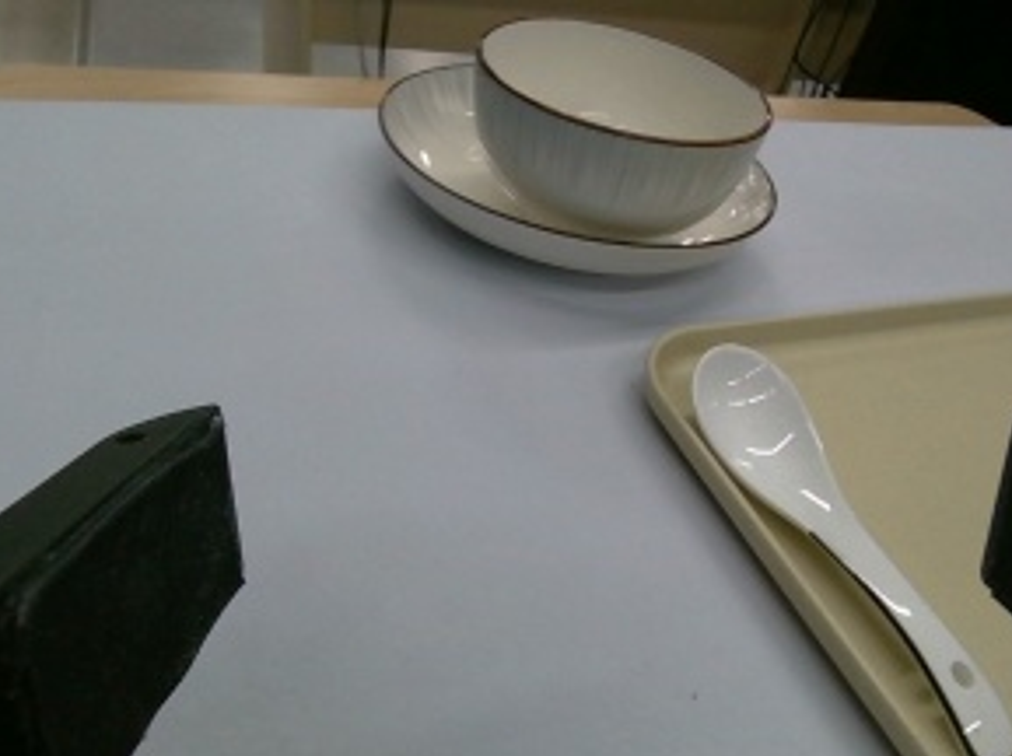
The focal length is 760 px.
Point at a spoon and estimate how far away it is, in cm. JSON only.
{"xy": [758, 425], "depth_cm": 24.0}
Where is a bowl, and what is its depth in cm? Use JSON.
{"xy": [607, 131], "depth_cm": 25.1}
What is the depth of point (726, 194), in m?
0.290
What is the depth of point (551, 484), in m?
0.228
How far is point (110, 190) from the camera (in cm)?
30.1
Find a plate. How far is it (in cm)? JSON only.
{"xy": [425, 113], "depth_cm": 35.8}
